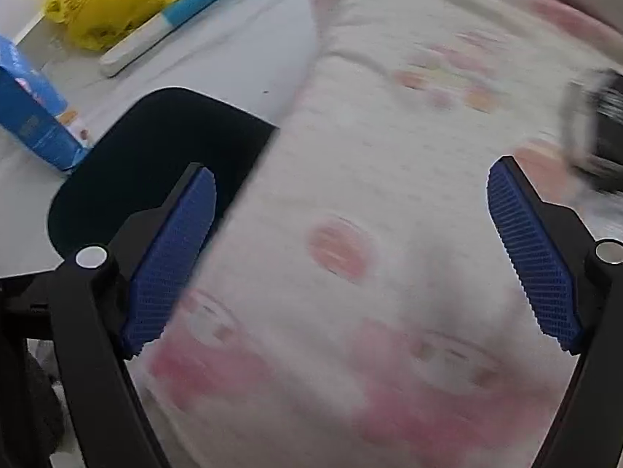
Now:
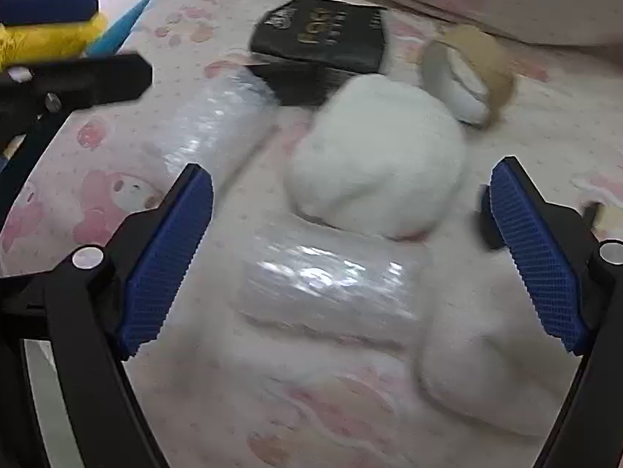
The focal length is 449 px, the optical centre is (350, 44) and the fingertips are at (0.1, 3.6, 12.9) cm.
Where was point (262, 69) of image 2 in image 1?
[605, 181]
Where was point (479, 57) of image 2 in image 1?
out of view
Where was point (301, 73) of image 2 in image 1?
out of view
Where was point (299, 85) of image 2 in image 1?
out of view
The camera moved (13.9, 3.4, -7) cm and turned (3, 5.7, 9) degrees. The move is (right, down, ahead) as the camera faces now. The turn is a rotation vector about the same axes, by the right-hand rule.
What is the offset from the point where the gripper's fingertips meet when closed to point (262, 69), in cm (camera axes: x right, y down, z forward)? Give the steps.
Match in image 1: (605, 181)
Lens distortion: too large to triangulate
Estimated depth ≈ 22.3 cm
Right of the camera = (x - centre x) · depth / focal length = (262 - 350) · 22.3 / 449 = -4.4 cm
Down from the camera = (y - centre y) · depth / focal length = (69 - 44) · 22.3 / 449 = 1.2 cm
Offset = (right, down, depth) - fingertips = (-4.4, 1.2, 22.3) - (0.1, 3.6, 12.9) = (-4.5, -2.4, 9.4) cm
Is that point where the fingertips would close? no
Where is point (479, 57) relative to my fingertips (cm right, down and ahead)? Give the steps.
Match in image 1: out of view, so can't triangulate
Estimated depth ≈ 18.2 cm
Right of the camera ≈ 5.4 cm
Down from the camera ≈ 0.5 cm
Offset = (right, down, depth) - fingertips = (5.4, 0.5, 18.2) - (0.1, 3.6, 12.9) = (5.3, -3.1, 5.3) cm
Is that point where the fingertips would close? no
